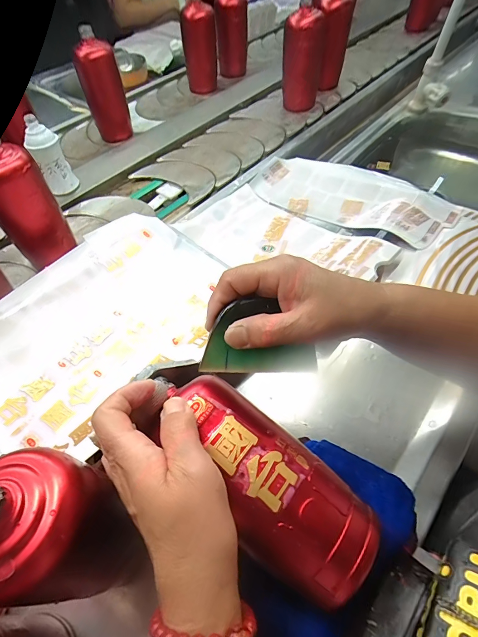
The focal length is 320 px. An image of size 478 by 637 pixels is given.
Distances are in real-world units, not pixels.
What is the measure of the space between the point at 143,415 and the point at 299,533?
130mm

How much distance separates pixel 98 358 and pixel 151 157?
0.547 m

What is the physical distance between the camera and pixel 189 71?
0.958 m

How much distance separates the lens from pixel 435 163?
809mm

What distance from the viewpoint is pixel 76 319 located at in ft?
1.338

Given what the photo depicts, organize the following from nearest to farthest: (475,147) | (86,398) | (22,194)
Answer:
(86,398) < (22,194) < (475,147)

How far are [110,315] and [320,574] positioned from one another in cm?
34.5

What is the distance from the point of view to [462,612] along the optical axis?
18.1cm

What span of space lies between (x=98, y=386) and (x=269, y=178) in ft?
1.661

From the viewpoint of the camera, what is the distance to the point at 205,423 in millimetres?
215

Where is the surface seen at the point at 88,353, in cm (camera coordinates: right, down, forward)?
(-17.9, 4.2, 37.4)

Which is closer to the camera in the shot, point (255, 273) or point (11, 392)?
point (255, 273)

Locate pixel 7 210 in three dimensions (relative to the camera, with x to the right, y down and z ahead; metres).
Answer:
(-0.307, -0.141, 0.425)

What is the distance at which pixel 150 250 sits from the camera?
0.476 metres

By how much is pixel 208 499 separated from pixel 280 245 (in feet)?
1.392

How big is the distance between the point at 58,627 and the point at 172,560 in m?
0.206

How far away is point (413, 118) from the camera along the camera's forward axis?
0.844 metres

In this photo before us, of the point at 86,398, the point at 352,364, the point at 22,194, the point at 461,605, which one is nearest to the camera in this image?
the point at 461,605

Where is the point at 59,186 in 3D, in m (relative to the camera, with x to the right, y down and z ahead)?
(-0.337, -0.246, 0.609)

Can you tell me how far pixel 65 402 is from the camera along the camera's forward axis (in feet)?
1.106

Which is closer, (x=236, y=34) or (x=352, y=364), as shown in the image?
(x=352, y=364)

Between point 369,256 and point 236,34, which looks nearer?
point 369,256

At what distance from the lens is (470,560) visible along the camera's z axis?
7.82 inches
